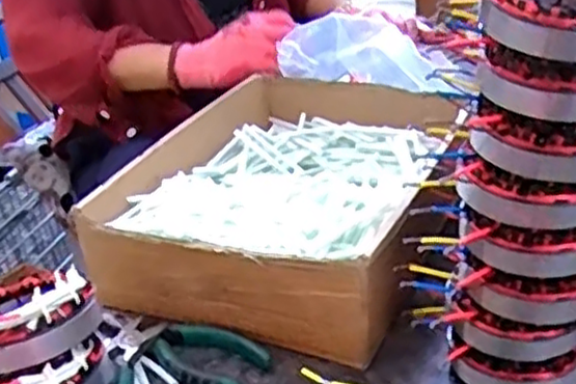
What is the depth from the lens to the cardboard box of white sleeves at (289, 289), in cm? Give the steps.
Edges: (74, 211), (404, 294)
Physical span across the view ≈ 31.1 cm
Span in the image = √((404 − 74)² + (294 − 211)²) = 340 px
Focal length ≈ 760 px
Depth = focal length × physical span / span in the image = 760 × 31.1 / 340 = 69.5 cm
